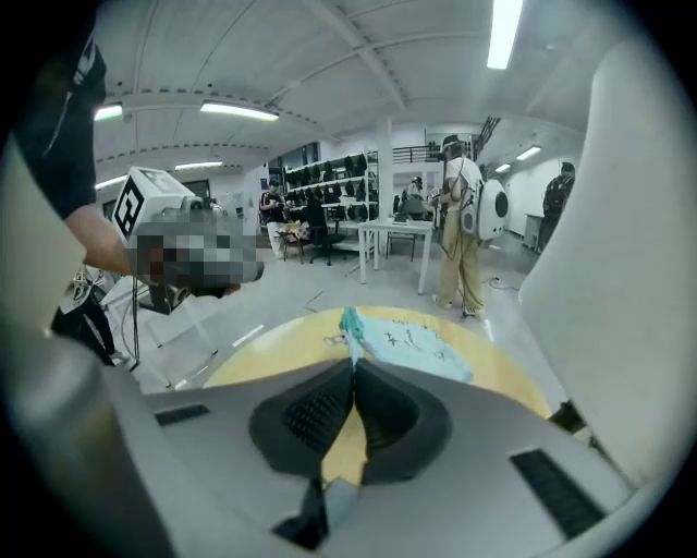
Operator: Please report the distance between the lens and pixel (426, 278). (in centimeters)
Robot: Maybe 225.5 cm.
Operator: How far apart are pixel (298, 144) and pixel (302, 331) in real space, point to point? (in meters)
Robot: Best guess: 4.844 m.
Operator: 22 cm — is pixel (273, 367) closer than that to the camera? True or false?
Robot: False
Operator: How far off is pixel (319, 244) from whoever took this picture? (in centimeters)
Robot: 298.1 cm, roughly.
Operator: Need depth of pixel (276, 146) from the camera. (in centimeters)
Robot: 364.8 cm.
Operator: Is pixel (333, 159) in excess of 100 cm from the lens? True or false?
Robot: True
